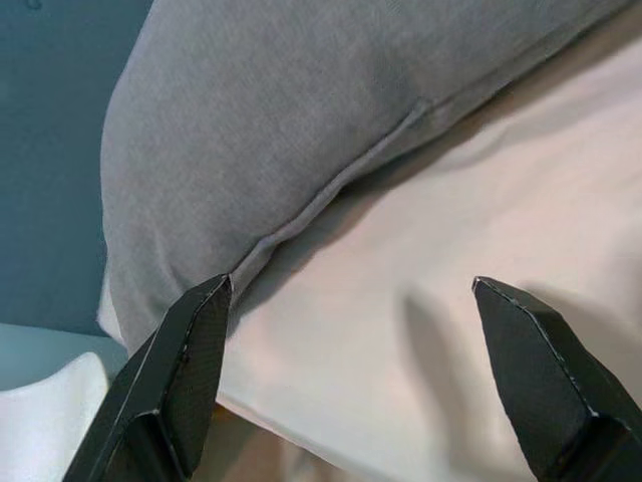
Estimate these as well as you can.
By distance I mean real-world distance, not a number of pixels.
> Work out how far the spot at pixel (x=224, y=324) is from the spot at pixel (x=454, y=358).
9.3 centimeters.
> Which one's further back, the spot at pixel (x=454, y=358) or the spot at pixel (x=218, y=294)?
The spot at pixel (x=454, y=358).
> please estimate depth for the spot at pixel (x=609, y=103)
14.3 centimeters.
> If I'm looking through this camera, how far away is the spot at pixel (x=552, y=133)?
15.6 centimeters.
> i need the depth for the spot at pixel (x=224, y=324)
10.1 centimeters.
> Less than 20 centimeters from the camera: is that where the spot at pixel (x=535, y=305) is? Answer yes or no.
Yes.
